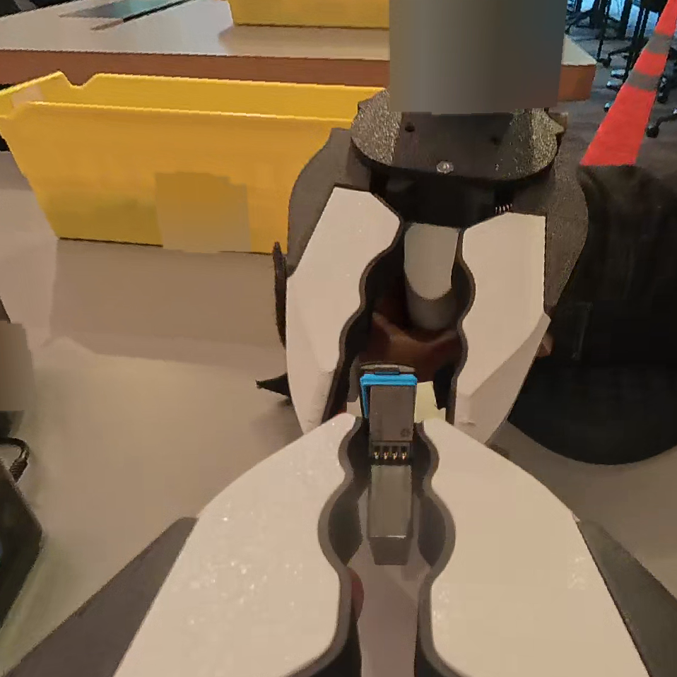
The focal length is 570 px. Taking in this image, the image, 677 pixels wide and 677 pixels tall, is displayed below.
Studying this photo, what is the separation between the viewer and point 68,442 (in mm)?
308

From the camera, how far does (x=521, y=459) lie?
0.28 metres

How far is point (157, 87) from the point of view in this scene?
54.9 centimetres

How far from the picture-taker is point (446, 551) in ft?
0.27

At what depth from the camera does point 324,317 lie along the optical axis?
6.85 inches

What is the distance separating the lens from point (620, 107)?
7.683 ft

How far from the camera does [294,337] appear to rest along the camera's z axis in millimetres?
174

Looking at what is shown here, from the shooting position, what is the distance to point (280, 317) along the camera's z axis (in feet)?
0.84

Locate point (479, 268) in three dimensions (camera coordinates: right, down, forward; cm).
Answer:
(4.5, -1.9, 18.2)

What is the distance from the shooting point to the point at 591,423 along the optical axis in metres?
0.28

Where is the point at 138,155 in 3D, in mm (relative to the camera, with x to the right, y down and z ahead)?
(-141, -122, 476)
